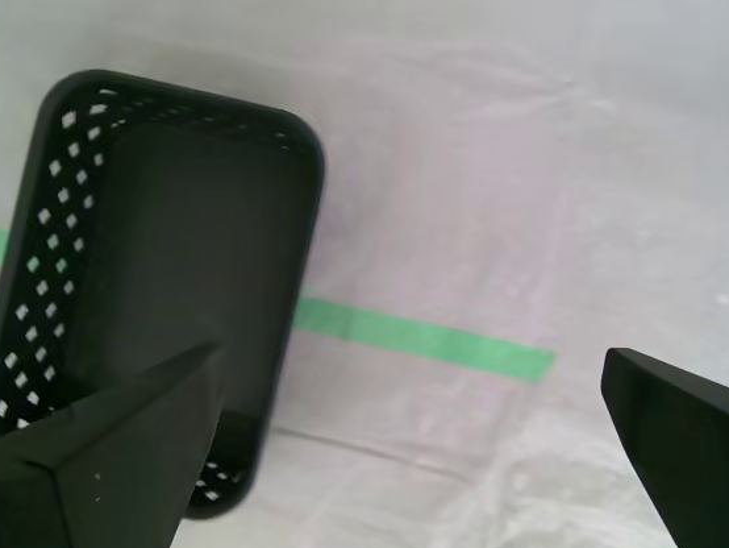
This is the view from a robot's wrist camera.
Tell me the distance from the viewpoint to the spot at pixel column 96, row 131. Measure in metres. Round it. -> 0.27 metres.
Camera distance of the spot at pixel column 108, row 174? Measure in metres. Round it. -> 0.29 metres.
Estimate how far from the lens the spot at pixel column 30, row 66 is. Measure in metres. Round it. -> 0.29 metres.
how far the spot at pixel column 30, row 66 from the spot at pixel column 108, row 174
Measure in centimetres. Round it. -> 8 centimetres.
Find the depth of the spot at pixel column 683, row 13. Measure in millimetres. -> 288 millimetres.
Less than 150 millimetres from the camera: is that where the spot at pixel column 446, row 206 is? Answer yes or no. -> No.
